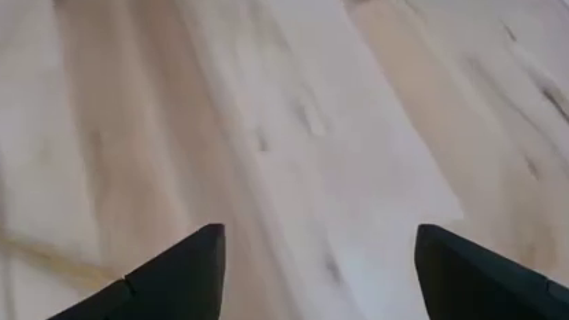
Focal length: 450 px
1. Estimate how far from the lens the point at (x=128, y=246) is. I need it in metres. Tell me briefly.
Along the camera's viewing axis, the point at (x=128, y=246) is 0.218 m out.
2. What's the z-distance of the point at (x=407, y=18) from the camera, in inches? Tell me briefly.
The distance from the camera to the point at (x=407, y=18) is 11.0 in.
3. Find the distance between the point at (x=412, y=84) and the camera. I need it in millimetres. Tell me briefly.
The depth of the point at (x=412, y=84) is 257 mm.
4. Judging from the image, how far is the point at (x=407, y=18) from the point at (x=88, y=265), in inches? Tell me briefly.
The point at (x=407, y=18) and the point at (x=88, y=265) are 9.1 in apart.
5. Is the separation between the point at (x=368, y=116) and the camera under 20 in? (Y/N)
Y
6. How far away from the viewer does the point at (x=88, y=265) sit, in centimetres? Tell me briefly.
Along the camera's viewing axis, the point at (x=88, y=265) is 21.4 cm out.
